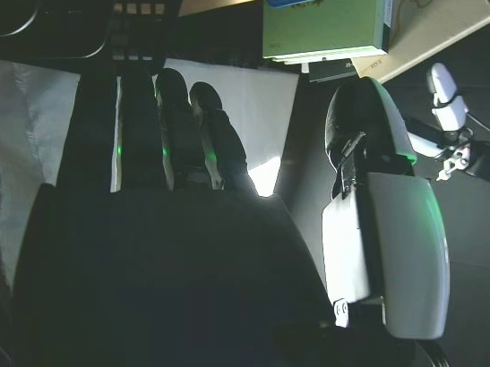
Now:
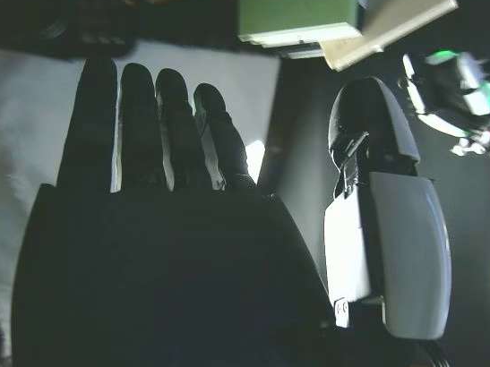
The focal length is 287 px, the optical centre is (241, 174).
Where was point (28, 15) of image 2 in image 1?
[69, 36]
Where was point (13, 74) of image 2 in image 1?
[47, 90]
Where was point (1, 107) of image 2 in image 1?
[34, 121]
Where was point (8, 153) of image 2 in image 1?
[38, 165]
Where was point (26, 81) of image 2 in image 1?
[58, 96]
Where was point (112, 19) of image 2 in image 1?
[141, 37]
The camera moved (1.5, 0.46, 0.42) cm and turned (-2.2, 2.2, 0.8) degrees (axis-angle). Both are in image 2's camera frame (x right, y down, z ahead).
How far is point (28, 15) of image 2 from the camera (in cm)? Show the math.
Match in image 1: (69, 36)
Lens distortion: too large to triangulate
Depth ≈ 19.4 cm
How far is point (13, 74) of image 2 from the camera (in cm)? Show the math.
Match in image 1: (47, 90)
Lens distortion: too large to triangulate
Depth ≈ 29.3 cm
